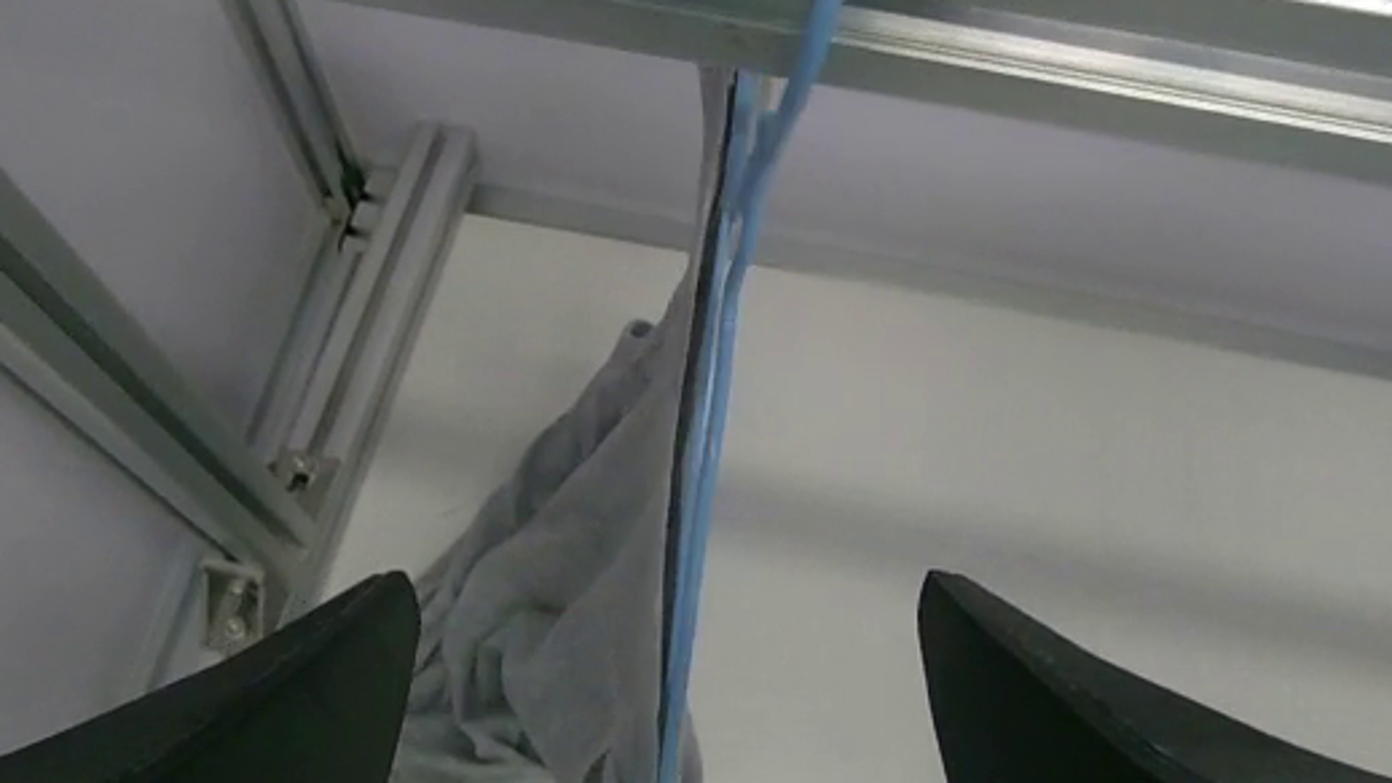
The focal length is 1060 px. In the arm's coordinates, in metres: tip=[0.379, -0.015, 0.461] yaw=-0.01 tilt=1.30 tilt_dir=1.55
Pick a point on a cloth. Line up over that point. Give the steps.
Cloth: at (543, 607)
Where the gripper would land: (667, 713)
Offset right in the picture ≈ -0.067 m
Offset up in the picture ≈ 0.114 m
Picture right, in the arm's axes = (cos(yaw), sin(yaw)) = (cos(-0.01), sin(-0.01)) = (1.000, -0.010)
Picture up, in the arm's axes = (-sin(yaw), cos(yaw)) = (0.010, 1.000)
Move = offset right * picture right + offset up * picture up = -0.067 * (1.000, -0.010) + 0.114 * (0.010, 1.000) = (-0.066, 0.115) m
Target = tip + move = (0.379, -0.015) + (-0.066, 0.115) = (0.313, 0.100) m
Length of the move = sqrt((-0.066)^2 + 0.115^2) = 0.133 m
Lined up already (within 0.02 m)? 0.133 >= 0.02, so no
